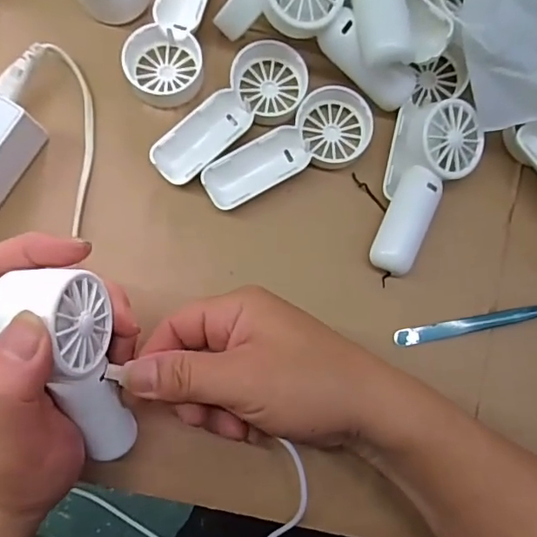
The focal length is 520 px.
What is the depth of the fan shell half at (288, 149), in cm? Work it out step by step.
Edges: (218, 209), (367, 103)
Actual size ≈ 11.5 cm
Size in the image = √((367 - 218)² + (209 - 103)²) = 183 px
Depth = focal length × actual size / size in the image = 520 × 11.5 / 183 = 32.7 cm
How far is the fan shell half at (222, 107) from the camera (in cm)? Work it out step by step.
Edges: (295, 51), (172, 185)
Actual size ≈ 11.5 cm
Size in the image = √((295 - 172)² + (185 - 51)²) = 182 px
Depth = focal length × actual size / size in the image = 520 × 11.5 / 182 = 32.9 cm
